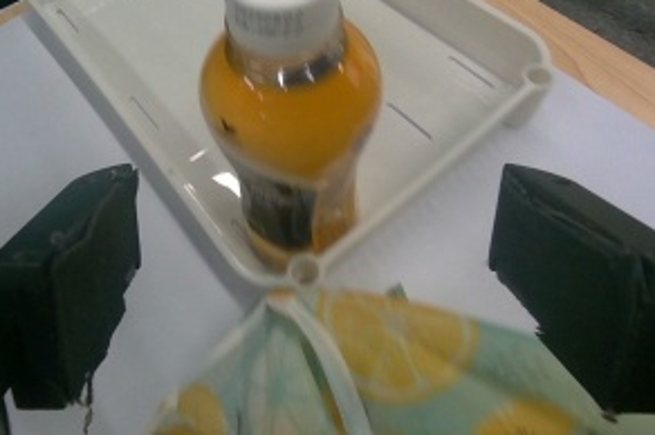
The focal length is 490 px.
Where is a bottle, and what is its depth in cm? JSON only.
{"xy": [292, 86], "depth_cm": 15.0}
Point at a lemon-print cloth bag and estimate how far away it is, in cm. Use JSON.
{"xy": [342, 362], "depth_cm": 16.2}
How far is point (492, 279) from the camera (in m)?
0.245
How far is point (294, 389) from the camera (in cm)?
16.8
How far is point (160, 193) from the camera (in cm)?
28.6
